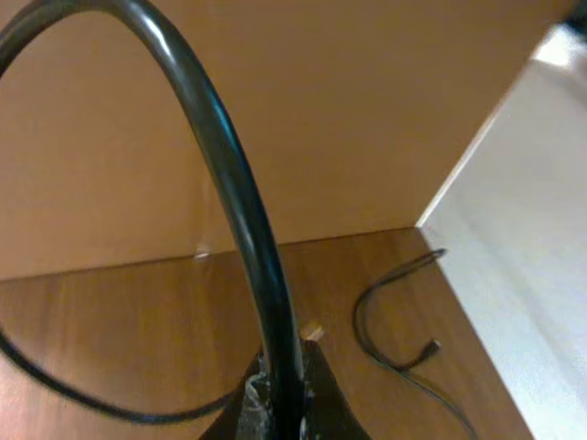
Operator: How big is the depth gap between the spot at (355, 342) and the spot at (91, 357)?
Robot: Roughly 0.082 m.
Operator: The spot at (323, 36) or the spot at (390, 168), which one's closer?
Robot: The spot at (323, 36).
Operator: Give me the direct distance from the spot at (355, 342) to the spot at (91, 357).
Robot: Roughly 0.375 m.
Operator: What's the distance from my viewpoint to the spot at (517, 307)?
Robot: Roughly 0.565 m.
